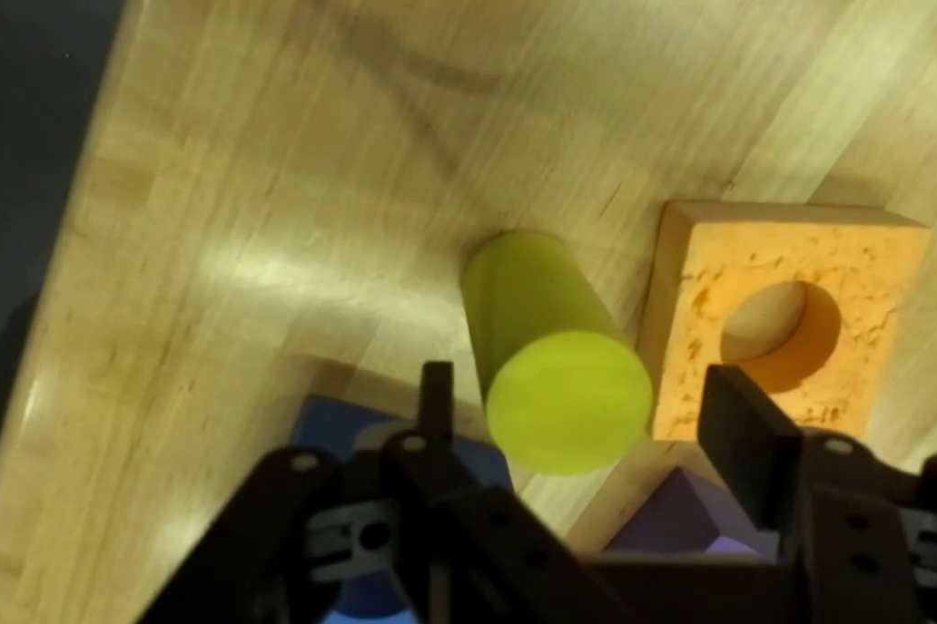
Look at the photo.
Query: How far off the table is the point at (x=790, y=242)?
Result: Around 21 mm
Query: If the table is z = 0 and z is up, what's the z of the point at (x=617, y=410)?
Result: Around 75 mm
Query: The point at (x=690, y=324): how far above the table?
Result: Around 23 mm
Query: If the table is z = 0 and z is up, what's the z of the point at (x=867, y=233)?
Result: Around 21 mm
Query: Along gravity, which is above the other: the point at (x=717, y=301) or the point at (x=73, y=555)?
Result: The point at (x=717, y=301)
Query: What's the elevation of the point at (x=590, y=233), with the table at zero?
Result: Around 0 mm
